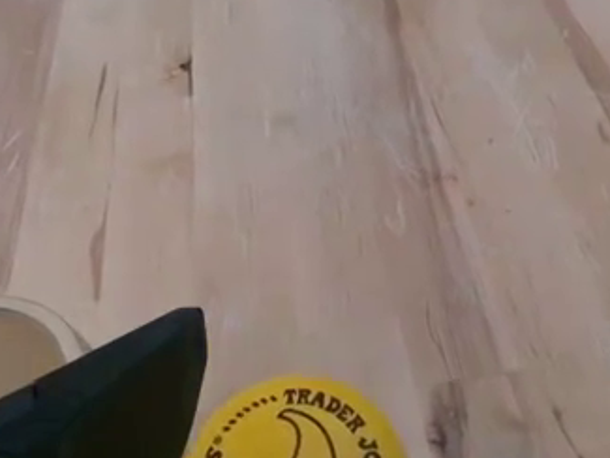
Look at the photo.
The point at (357,246): more than 0.2m from the lens or not? Return a boolean.
=> True
Say whether the point at (203,259) is located less than 0.15m from the camera that shot this. Return a boolean.
=> False
Is it the case that the point at (282,453) is closer to the camera than the point at (19,100)? Return a boolean.
=> True
How far is the point at (68,27) from where the picture was taken?
=> 0.412m.
Please estimate how far the point at (203,259) lies from the point at (537,145).
=> 0.176m.
I want to know how far the point at (107,177) is from the camera.
=> 0.332m.
Could you estimate how far the point at (537,145) is from the camera?
=> 0.304m.
